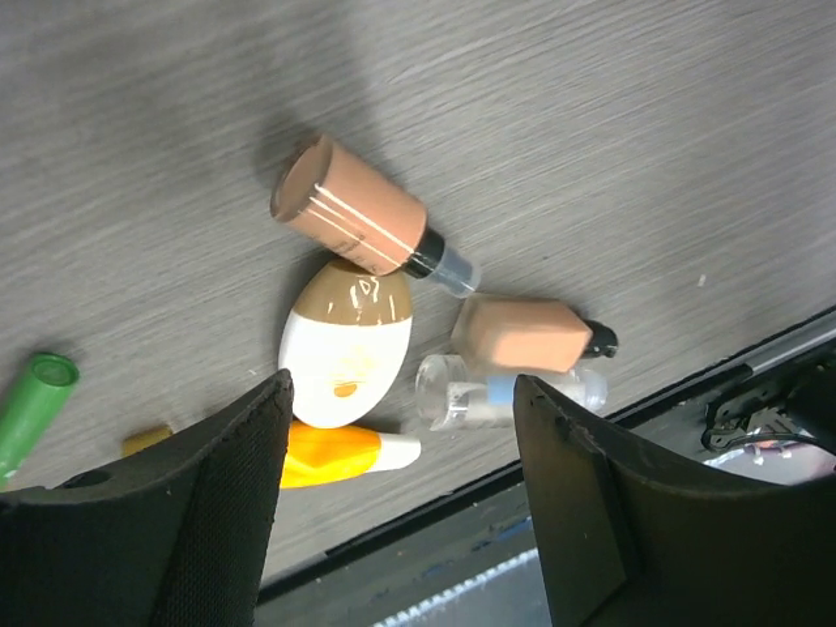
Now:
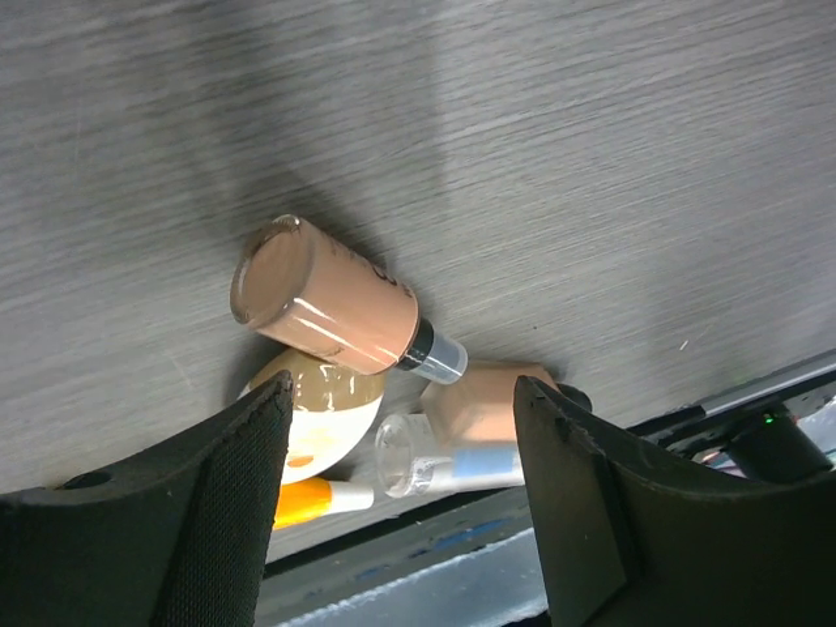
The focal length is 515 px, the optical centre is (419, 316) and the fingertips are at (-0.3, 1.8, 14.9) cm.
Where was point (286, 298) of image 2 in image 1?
[310, 187]
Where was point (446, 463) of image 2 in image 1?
[480, 390]
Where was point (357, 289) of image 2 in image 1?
[367, 182]
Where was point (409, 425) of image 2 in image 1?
[445, 370]
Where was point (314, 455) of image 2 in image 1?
[357, 381]
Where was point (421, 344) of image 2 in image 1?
[430, 250]
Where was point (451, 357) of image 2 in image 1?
[463, 271]
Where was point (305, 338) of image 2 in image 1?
[326, 229]
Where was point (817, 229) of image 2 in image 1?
[801, 141]
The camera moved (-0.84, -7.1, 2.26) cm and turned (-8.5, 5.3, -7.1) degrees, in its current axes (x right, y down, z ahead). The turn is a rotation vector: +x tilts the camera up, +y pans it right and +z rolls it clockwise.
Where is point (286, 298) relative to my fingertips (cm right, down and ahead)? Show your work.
In image 1: (310, 187)
Lens distortion: small
Without the rotation = (310, 187) rotated by (8.5, -5.3, 7.1) degrees = (275, 81)
Parallax in y = 81 - 298 = -217 px
Pixels from centre = 81 - 316 = -235 px
Depth = (focal length * move down - pixels from centre * move ahead) / parallax = (515 * (-7.1) - (-235) * 2.26) / (-217) = (-3656.5 - (-531.1)) / (-217) = -3125.4 / (-217) = 14.4 cm
Right of the camera = (x - centre x) * depth / focal length = (286 - 419) * 14.4 / 515 = -3.7 cm
Down from the camera = (y - centre y) * depth / focal length = (298 - 316) * 14.4 / 515 = -0.5 cm
Offset = (right, down, depth) - fingertips = (-3.7, -0.5, 14.4) - (-0.3, 1.8, 14.9) = (-3.4, -2.3, -0.5) cm
Between the fingers? no
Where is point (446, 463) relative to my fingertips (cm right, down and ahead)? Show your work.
In image 1: (480, 390)
Lens distortion: small
Without the rotation = (480, 390) rotated by (8.5, -5.3, 7.1) degrees = (427, 317)
Parallax in y = 317 - 463 = -146 px
Pixels from centre = 317 - 316 = 1 px
Depth = (focal length * move down - pixels from centre * move ahead) / parallax = (515 * (-7.1) - 1 * 2.26) / (-146) = (-3656.5 - 2.26) / (-146) = -3658.76 / (-146) = 25.1 cm
Right of the camera = (x - centre x) * depth / focal length = (446 - 419) * 25.1 / 515 = 1.3 cm
Down from the camera = (y - centre y) * depth / focal length = (463 - 316) * 25.1 / 515 = 7.2 cm
Offset = (right, down, depth) - fingertips = (1.3, 7.2, 25.1) - (-0.3, 1.8, 14.9) = (1.6, 5.4, 10.2) cm
Between the fingers? no
